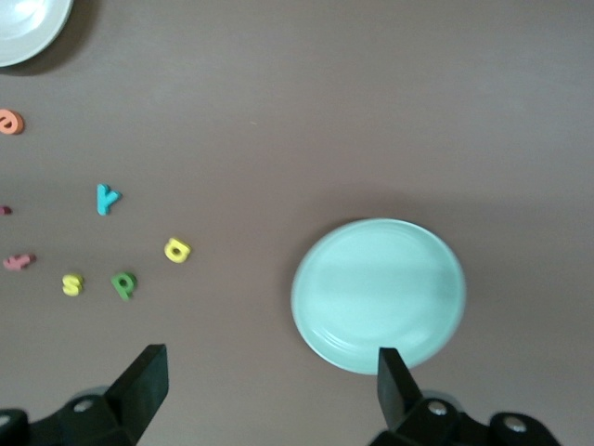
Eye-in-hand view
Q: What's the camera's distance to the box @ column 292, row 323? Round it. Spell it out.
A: no box visible
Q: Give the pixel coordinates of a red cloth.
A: not in the image
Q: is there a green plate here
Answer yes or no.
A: yes
